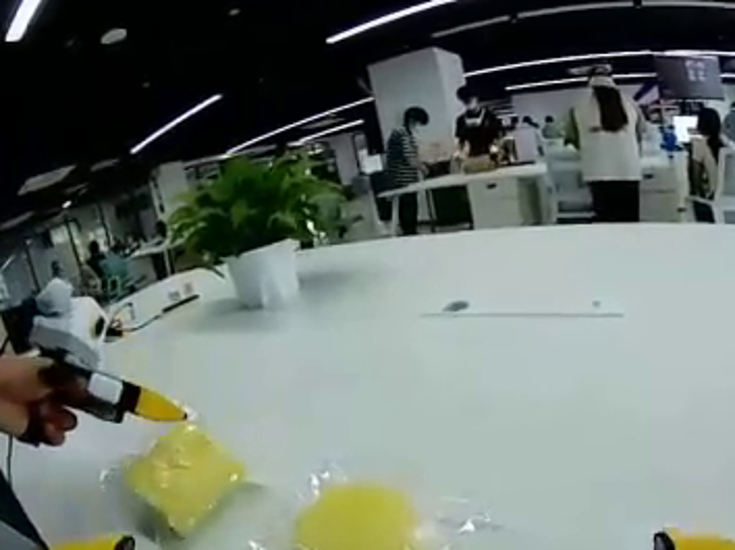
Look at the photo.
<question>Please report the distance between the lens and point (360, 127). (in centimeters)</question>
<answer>around 613.8cm</answer>
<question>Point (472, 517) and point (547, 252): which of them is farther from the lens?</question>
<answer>point (547, 252)</answer>
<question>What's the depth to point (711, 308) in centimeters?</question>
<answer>around 44.7cm</answer>
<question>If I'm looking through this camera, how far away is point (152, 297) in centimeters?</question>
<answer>around 145.9cm</answer>
